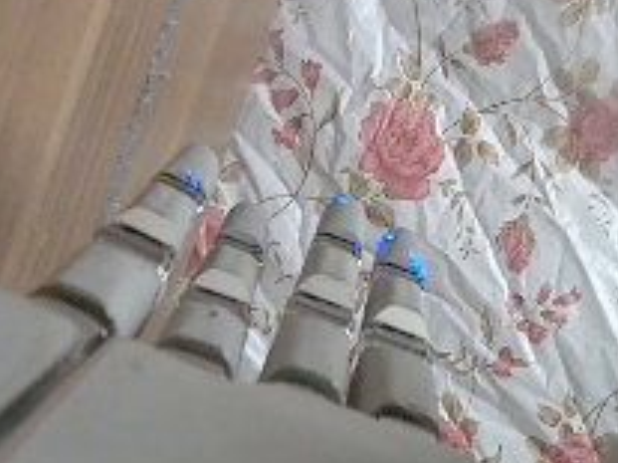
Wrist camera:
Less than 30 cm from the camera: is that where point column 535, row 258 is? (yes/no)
no
